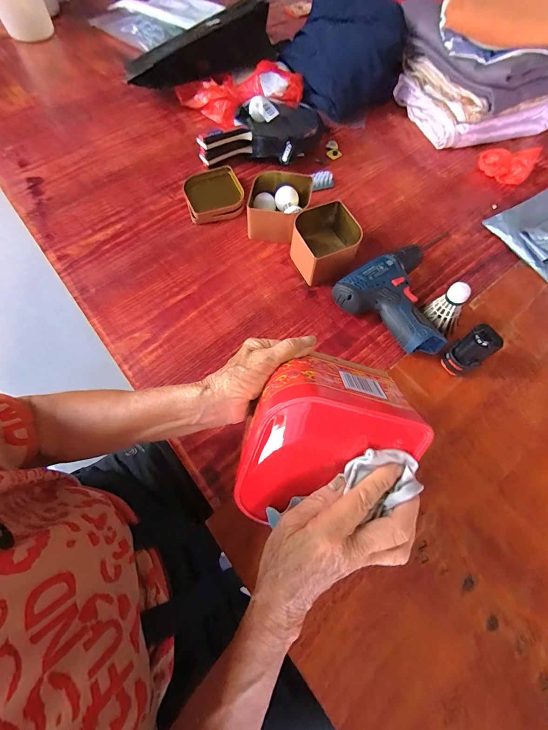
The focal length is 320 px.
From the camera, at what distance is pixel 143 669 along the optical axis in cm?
25.2

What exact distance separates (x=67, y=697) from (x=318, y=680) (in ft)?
0.746

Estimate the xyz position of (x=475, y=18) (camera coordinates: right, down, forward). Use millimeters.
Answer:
(364, -625, 574)

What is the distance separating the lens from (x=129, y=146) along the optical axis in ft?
2.101

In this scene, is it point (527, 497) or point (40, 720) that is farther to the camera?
point (527, 497)

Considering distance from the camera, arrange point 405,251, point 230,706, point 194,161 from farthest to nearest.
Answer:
point 194,161 → point 405,251 → point 230,706

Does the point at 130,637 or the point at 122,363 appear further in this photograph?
the point at 122,363

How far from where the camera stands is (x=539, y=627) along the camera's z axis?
0.328 meters

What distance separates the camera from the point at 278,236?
21.23 inches

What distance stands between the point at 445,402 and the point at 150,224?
0.554 meters

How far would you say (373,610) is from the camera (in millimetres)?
330

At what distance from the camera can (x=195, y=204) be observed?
1.889ft

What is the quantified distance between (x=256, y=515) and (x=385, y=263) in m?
0.387

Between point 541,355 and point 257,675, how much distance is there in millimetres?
530

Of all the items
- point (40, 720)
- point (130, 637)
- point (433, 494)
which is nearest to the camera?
point (40, 720)

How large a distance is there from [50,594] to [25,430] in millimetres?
128

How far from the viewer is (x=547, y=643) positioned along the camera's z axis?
322 mm

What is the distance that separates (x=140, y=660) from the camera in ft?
0.836

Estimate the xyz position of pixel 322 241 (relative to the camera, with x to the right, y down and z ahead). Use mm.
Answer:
(86, -221, 567)

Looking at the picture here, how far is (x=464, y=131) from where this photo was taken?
0.641 metres

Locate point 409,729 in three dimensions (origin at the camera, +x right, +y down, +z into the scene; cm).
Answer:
(12.5, 33.8, 29.5)

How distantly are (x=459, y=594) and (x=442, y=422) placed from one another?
18.8 cm

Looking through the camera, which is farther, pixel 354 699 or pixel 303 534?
pixel 354 699
